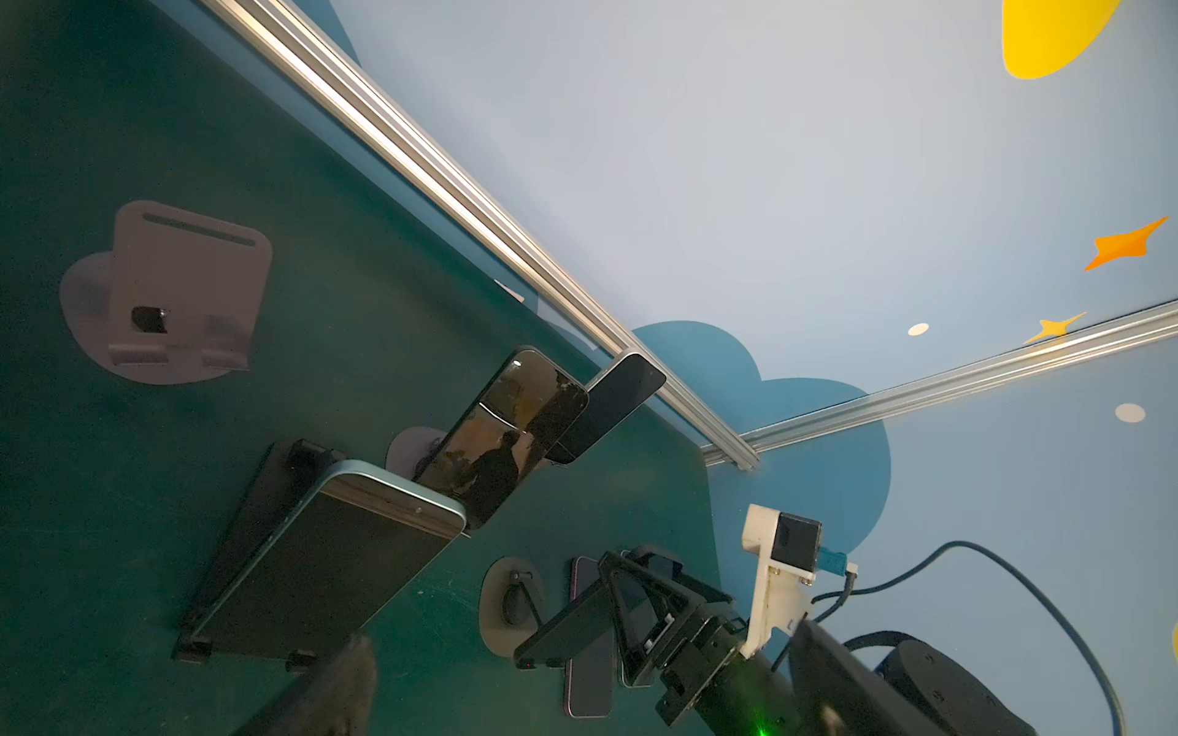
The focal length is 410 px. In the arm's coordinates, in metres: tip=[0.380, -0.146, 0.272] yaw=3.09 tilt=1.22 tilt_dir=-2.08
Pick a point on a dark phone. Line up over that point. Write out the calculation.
Dark phone: at (529, 405)
Going straight down, the gripper lands at: (229, 665)
Error right in the picture ~ 0.084 m
Error up in the picture ~ 0.142 m
Picture right, in the arm's axes = (cos(yaw), sin(yaw)) = (cos(3.09), sin(3.09)) = (-0.999, 0.052)
Picture up, in the arm's axes = (-sin(yaw), cos(yaw)) = (-0.052, -0.999)
Move = error right * picture right + error up * picture up = 0.084 * (-0.999, 0.052) + 0.142 * (-0.052, -0.999) = (-0.091, -0.137) m
New position = tip + move = (0.380, -0.146) + (-0.091, -0.137) = (0.289, -0.283) m
Length of the move = sqrt((-0.091)**2 + (-0.137)**2) = 0.164 m
Lined up before moving (within 0.02 m)? 0.164 >= 0.02, so no
